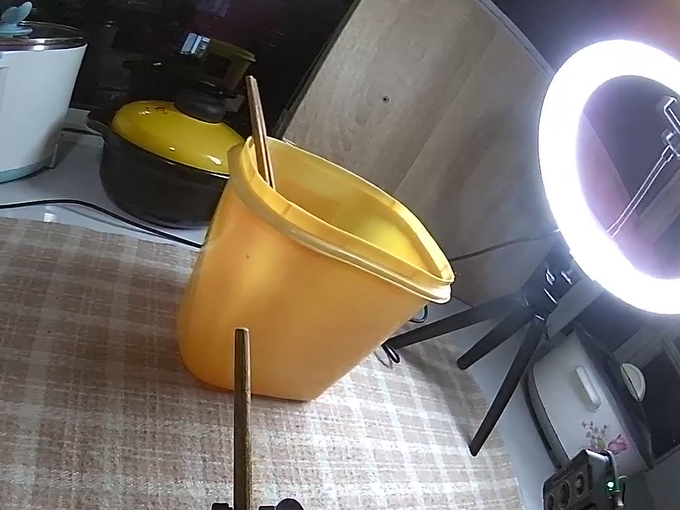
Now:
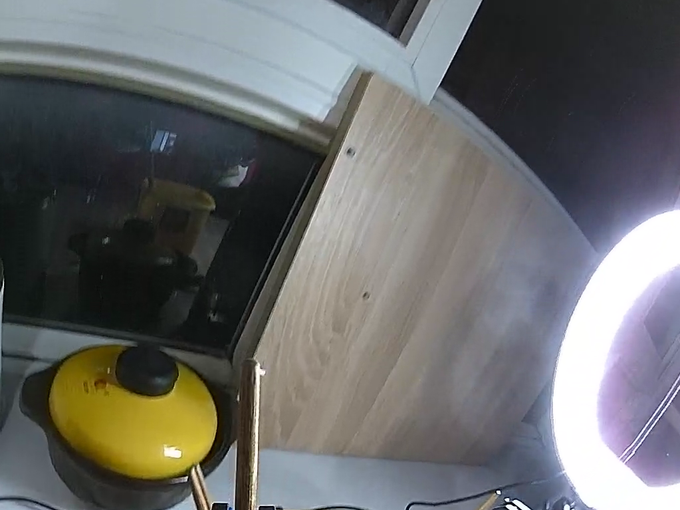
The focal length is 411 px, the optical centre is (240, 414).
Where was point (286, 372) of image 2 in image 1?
[313, 147]
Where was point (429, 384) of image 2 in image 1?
[440, 198]
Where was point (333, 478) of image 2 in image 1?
hidden
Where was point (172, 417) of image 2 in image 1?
[219, 136]
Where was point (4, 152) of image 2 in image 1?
out of view
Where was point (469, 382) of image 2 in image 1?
[478, 210]
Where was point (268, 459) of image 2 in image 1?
hidden
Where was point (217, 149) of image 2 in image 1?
out of view
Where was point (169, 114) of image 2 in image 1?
out of view
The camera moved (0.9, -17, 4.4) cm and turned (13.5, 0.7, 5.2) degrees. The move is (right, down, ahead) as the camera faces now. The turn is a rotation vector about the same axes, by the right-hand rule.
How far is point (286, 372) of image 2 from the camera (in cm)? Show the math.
In image 1: (313, 147)
Lens distortion: too large to triangulate
Estimated depth ≈ 41.8 cm
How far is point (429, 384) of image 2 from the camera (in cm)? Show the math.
In image 1: (440, 198)
Lens distortion: too large to triangulate
Estimated depth ≈ 48.6 cm
